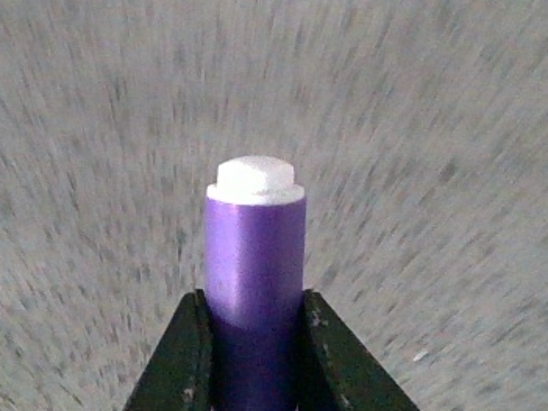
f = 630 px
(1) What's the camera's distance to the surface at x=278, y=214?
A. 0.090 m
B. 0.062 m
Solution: A
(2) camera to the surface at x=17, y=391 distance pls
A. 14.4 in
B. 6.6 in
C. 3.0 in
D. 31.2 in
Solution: B
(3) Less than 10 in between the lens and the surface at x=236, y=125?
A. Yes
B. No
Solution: A
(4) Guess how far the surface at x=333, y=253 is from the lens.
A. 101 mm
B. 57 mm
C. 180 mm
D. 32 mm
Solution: C
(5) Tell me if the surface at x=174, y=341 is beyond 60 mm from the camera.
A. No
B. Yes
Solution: B
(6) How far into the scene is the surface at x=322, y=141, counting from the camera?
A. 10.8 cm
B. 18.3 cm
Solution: B
